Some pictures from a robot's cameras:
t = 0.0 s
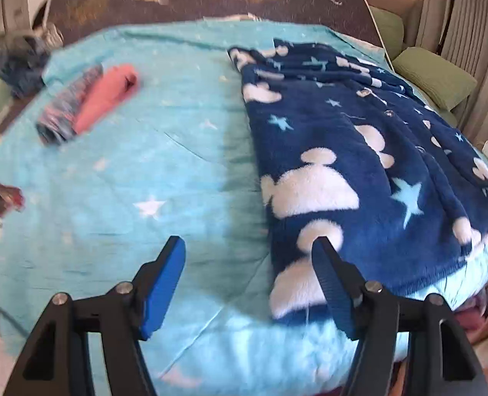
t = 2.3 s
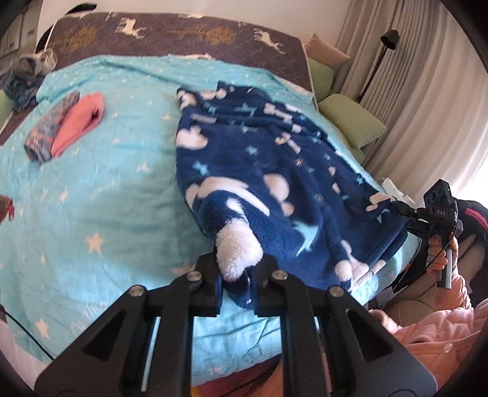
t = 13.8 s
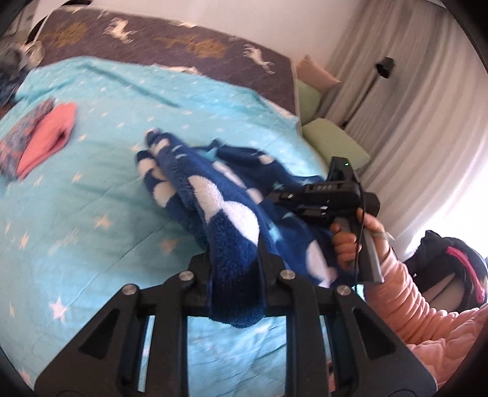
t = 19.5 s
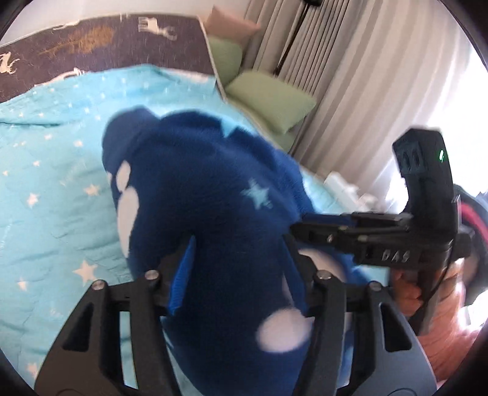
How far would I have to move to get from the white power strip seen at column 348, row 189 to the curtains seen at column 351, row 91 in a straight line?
That's roughly 68.1 cm.
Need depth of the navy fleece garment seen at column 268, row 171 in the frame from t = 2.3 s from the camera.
Roughly 28.9 cm.
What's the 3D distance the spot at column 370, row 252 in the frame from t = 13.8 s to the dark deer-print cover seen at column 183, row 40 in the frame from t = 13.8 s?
Close to 128.0 cm.
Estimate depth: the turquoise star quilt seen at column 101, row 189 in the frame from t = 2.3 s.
That's 21.1 cm.
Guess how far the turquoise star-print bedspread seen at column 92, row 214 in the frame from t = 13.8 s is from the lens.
The camera is 19.7 cm from the turquoise star-print bedspread seen at column 92, row 214 in the frame from t = 13.8 s.
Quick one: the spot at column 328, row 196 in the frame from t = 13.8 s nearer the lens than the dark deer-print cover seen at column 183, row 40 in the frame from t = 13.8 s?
Yep
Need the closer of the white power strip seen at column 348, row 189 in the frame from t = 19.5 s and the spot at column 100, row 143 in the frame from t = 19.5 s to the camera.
The closer one is the spot at column 100, row 143 in the frame from t = 19.5 s.
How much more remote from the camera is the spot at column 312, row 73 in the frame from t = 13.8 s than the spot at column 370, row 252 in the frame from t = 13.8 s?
About 98.1 cm further away.
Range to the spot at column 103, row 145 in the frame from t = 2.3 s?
27.5 cm.
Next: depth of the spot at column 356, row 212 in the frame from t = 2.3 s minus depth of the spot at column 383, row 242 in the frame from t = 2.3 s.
Roughly 6.8 cm.
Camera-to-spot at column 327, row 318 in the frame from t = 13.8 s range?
It's about 6.1 cm away.
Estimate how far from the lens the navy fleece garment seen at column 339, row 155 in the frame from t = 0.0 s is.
About 20.5 cm.
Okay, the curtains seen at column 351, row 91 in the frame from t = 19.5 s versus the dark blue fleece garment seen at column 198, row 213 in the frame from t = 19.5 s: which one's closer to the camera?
Looks like the dark blue fleece garment.
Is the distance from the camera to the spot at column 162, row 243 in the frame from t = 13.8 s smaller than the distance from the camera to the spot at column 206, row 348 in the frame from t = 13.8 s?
Nope
